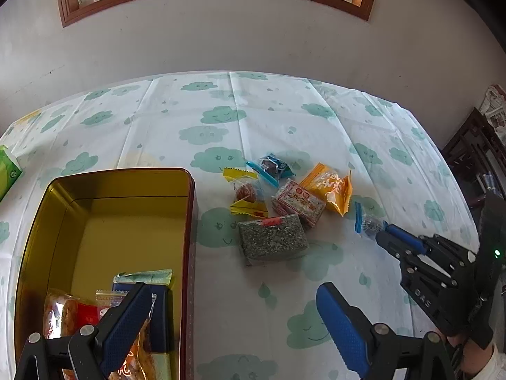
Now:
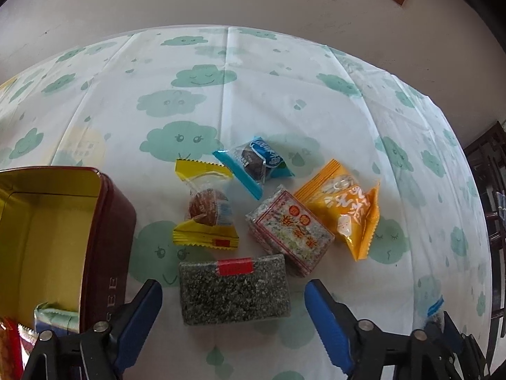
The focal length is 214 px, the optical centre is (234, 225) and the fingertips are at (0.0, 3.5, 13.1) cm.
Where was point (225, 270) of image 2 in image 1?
[266, 223]
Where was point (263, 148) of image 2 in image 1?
[274, 158]
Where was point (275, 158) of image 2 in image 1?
[283, 164]
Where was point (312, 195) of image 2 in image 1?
[308, 185]
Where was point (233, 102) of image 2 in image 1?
[248, 132]
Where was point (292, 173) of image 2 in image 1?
[294, 173]
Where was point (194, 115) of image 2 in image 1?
[224, 142]
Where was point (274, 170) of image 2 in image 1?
[283, 171]
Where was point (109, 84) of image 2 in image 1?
[149, 120]
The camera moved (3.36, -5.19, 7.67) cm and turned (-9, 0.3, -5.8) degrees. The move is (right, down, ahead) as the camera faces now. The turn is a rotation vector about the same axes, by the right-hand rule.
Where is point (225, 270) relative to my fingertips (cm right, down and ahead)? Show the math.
In image 1: (266, 223)
Lens distortion: small
With the camera's turn undone = (266, 223) rotated by (9, -0.3, 5.8) degrees = (267, 192)
Parallax in y = 192 - 270 = -78 px
Pixels from centre = 192 - 225 = -33 px
Depth = (focal length * move down - pixels from centre * move ahead) / parallax = (214 * (-5.19) - (-33) * 7.67) / (-78) = (-1110.66 - (-253.11)) / (-78) = -857.55 / (-78) = 11.0 cm
Right of the camera = (x - centre x) * depth / focal length = (225 - 234) * 11.0 / 214 = -0.5 cm
Down from the camera = (y - centre y) * depth / focal length = (270 - 225) * 11.0 / 214 = 2.3 cm
Offset = (right, down, depth) - fingertips = (-0.5, 2.3, 11.0) - (0.0, 3.5, 13.1) = (-0.5, -1.2, -2.1) cm
Between the fingers? maybe
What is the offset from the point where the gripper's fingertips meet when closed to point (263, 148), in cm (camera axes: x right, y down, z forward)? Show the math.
In image 1: (274, 158)
Lens distortion: small
With the camera's turn undone = (274, 158) rotated by (9, -0.3, 5.8) degrees = (284, 124)
Parallax in y = 124 - 148 = -24 px
Pixels from centre = 124 - 225 = -101 px
Depth = (focal length * move down - pixels from centre * move ahead) / parallax = (214 * (-5.19) - (-101) * 7.67) / (-24) = (-1110.66 - (-774.67)) / (-24) = -335.99 / (-24) = 14.0 cm
Right of the camera: about 2.0 cm
Down from the camera: about -5.3 cm
Offset = (right, down, depth) - fingertips = (2.0, -5.3, 14.0) - (0.0, 3.5, 13.1) = (2.0, -8.8, 0.9) cm
Between the fingers? no
